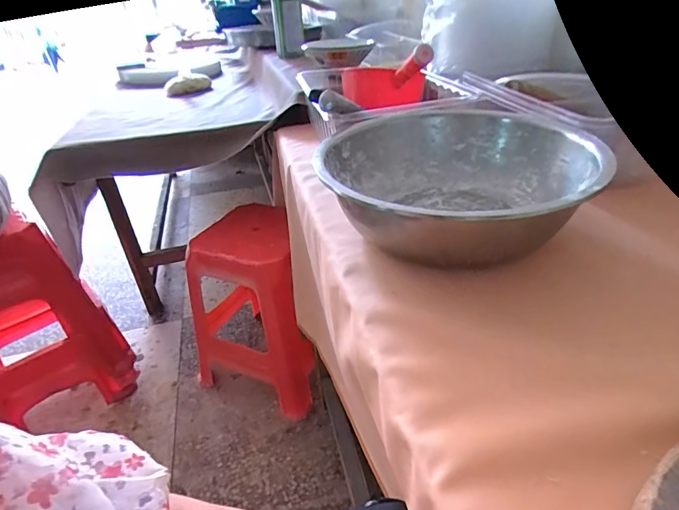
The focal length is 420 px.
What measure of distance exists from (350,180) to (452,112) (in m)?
0.205

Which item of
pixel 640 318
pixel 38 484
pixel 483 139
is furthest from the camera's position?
pixel 483 139

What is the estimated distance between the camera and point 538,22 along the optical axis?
34.63 inches

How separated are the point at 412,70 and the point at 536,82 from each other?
8.45 inches

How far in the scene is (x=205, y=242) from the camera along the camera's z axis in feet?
3.444

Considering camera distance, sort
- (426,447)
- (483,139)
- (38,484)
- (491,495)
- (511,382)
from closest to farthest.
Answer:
(38,484)
(491,495)
(426,447)
(511,382)
(483,139)

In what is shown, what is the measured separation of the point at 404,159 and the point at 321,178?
226 millimetres

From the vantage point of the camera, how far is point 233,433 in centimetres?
112.5

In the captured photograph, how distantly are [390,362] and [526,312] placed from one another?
15.1 centimetres

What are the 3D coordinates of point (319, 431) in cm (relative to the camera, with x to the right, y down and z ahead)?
(-5.2, 46.5, 110.3)

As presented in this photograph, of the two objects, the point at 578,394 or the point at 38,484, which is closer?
the point at 38,484

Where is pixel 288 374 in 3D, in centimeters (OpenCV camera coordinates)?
(-14.9, 34.7, 121.0)

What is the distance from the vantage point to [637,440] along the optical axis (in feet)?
0.964

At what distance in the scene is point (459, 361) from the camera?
1.208 ft

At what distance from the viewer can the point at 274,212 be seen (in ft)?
3.681

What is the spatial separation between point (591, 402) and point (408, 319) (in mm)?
166

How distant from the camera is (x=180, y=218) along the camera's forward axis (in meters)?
2.087

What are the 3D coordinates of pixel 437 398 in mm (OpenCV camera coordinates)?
(79, 116, 338)

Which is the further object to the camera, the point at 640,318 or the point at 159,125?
the point at 159,125

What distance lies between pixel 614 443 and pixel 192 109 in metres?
1.334

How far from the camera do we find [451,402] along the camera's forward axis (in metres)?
0.334

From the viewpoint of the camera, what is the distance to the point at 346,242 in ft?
1.778

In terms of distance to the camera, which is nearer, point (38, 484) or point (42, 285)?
point (38, 484)
